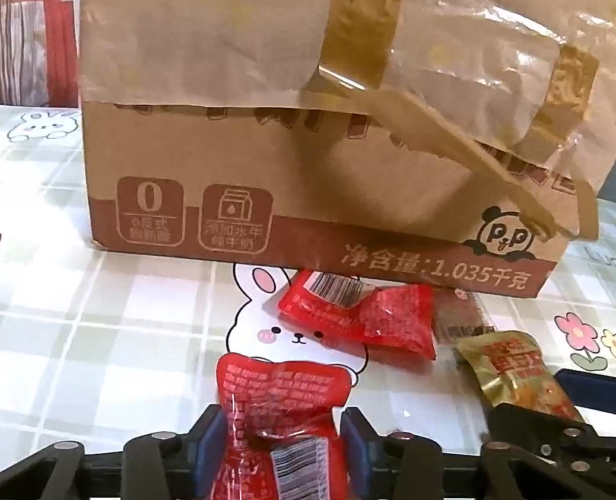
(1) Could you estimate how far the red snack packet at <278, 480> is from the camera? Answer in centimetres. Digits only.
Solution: 12.2
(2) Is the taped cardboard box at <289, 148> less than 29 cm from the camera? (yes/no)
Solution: yes
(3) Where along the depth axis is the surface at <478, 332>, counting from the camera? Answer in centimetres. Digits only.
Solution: 24.7
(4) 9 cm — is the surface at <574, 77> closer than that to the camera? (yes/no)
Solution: no
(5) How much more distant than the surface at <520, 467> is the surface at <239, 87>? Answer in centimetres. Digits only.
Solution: 10.3
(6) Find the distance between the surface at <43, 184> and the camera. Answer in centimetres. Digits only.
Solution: 27.8
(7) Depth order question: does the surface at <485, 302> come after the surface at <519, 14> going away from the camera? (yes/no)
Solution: yes
